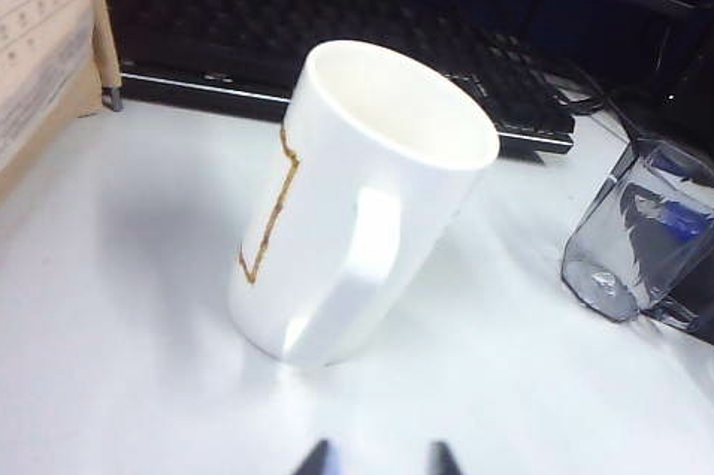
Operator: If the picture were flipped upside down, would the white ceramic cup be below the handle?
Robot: Yes.
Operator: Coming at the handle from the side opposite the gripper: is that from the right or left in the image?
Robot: Left.
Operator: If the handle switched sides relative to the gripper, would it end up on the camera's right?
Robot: Yes.
